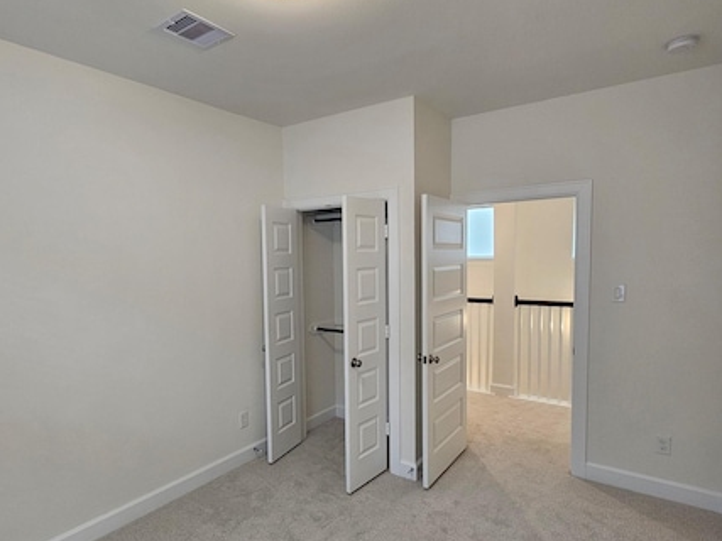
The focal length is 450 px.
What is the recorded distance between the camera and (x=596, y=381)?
3.15m

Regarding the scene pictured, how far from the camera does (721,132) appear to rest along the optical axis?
280 centimetres

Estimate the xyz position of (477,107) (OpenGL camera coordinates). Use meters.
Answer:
(0.82, 1.16, -3.35)

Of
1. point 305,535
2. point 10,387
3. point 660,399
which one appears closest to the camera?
point 10,387

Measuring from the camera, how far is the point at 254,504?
9.06 feet

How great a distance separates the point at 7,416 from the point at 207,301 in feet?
4.36

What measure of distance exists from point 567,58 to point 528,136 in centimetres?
80

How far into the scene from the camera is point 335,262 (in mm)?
4367

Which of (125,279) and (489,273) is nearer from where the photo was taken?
(125,279)

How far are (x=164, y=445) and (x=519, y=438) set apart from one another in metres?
2.86

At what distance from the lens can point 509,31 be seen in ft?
7.33

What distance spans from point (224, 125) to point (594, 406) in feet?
10.6

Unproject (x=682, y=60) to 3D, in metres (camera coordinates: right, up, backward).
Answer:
(1.74, 1.14, -2.67)

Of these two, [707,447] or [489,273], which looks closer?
[707,447]

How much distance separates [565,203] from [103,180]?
15.4 ft

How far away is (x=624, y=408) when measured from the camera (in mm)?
3085

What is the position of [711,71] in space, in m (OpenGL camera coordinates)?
(1.98, 1.13, -2.80)

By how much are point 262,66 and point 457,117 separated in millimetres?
1674

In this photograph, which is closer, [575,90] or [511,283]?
[575,90]

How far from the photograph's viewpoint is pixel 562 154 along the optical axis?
3.24 m

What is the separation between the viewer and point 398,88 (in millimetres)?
2915

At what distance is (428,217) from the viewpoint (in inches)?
119

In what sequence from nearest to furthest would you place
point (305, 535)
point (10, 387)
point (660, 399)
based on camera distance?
point (10, 387) → point (305, 535) → point (660, 399)
